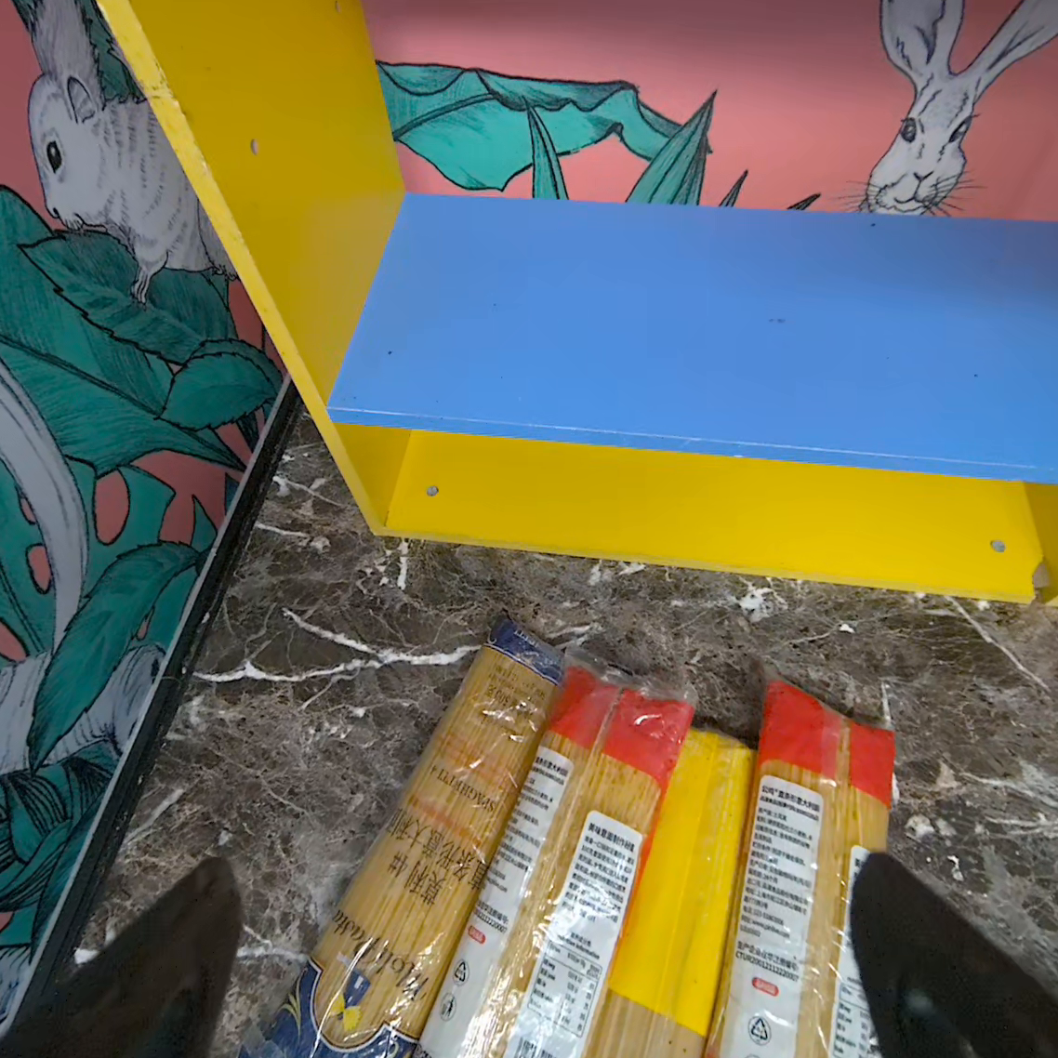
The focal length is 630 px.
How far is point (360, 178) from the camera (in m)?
0.394
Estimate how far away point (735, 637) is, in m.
0.446
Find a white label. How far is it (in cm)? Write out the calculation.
Position in the image: (548, 1039)
Endpoints: (537, 957), (605, 979)
Span in the image = √((605 − 537)² + (979 − 957)²) = 71 px
Actual span ≈ 3.6 cm
Distance from the camera = focal length × actual span ÷ span in the image = 630 × 3.6 ÷ 71 = 31.9 cm
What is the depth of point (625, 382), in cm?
37.4
